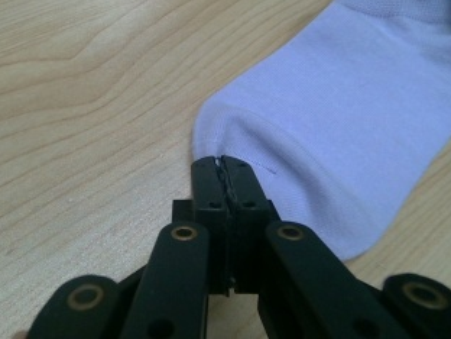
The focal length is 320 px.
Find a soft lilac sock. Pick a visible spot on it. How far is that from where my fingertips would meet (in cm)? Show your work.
Where the fingertips would meet: pixel (211, 186), depth ~ 11.4 cm
Soft lilac sock: pixel (341, 115), depth ~ 12.2 cm
Forward = object depth - fingertip depth = 12.2 - 11.4 = 0.8 cm
Right of the fingertips ~ 5.2 cm
Down from the fingertips ~ -2.7 cm
Total distance = sqrt(forward**2 + right**2 + down**2) = sqrt(0.8**2 + 5.2**2 + (-2.7)**2) = 5.9 cm
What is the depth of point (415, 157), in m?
0.131
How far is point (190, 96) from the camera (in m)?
0.132
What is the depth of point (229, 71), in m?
0.140
